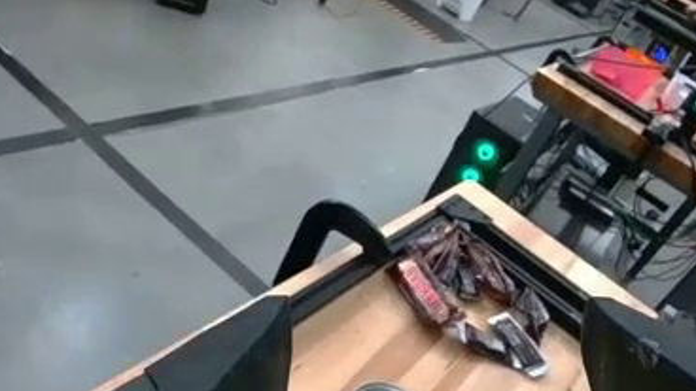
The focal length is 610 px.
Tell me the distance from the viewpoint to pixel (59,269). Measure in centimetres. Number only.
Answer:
163.0
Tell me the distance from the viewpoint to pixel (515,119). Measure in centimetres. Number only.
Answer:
224.7
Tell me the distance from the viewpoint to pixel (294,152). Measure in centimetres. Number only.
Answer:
259.2
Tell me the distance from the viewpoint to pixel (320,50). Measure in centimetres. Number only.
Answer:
361.6
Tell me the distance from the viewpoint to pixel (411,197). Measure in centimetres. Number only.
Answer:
265.8
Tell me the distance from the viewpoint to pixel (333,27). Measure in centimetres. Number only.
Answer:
398.9
